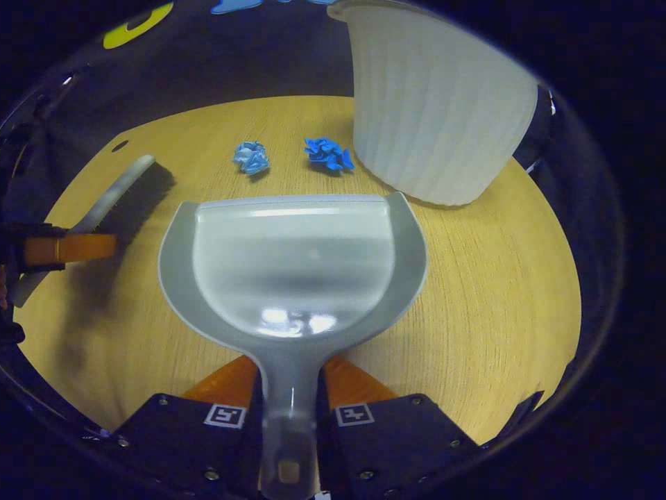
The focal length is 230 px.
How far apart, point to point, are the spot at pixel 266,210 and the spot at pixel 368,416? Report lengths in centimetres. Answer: 18.1
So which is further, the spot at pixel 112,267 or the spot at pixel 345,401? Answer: spot at pixel 112,267
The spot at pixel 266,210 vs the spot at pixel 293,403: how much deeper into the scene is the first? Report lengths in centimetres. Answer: 9.7
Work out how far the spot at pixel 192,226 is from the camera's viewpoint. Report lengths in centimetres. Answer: 16.8
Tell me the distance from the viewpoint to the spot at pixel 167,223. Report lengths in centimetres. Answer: 18.8
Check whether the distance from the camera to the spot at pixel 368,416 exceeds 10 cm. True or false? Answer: False.
